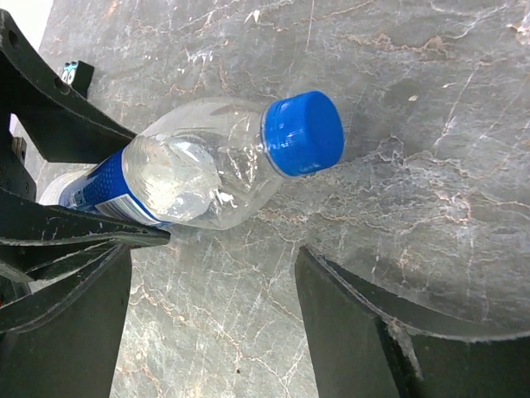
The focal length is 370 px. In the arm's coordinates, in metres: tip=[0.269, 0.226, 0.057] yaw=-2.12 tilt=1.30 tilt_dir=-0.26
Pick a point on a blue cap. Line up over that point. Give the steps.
Blue cap: at (303, 130)
Going straight down, the gripper lands at: (285, 263)
Error right in the image ~ 0.047 m
Error up in the image ~ 0.034 m
Image right, in the arm's axes = (cos(yaw), sin(yaw)) = (cos(-2.12), sin(-2.12)) = (-0.522, -0.853)
Image up, in the arm's axes = (-sin(yaw), cos(yaw)) = (0.853, -0.522)
Move = error right * image right + error up * image up = 0.047 * (-0.522, -0.853) + 0.034 * (0.853, -0.522) = (0.004, -0.058) m
Goal = tip + move = (0.269, 0.226) + (0.004, -0.058) = (0.273, 0.168) m
Length of the move = sqrt(0.004**2 + (-0.058)**2) = 0.058 m
Lined up to begin with (within 0.02 m)? 0.058 >= 0.02, so no
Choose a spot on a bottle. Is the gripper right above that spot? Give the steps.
Bottle: at (201, 169)
Going straight down, the gripper lands at: (285, 263)
Error right in the image ~ 0.002 m
Error up in the image ~ 0.032 m
Image right, in the arm's axes = (cos(yaw), sin(yaw)) = (cos(-2.12), sin(-2.12)) = (-0.522, -0.853)
Image up, in the arm's axes = (-sin(yaw), cos(yaw)) = (0.853, -0.522)
Move = error right * image right + error up * image up = 0.002 * (-0.522, -0.853) + 0.032 * (0.853, -0.522) = (0.026, -0.018) m
Goal = tip + move = (0.269, 0.226) + (0.026, -0.018) = (0.295, 0.208) m
Length of the move = sqrt(0.026**2 + (-0.018)**2) = 0.032 m
Lined up (within 0.02 m)? 0.032 >= 0.02, so no
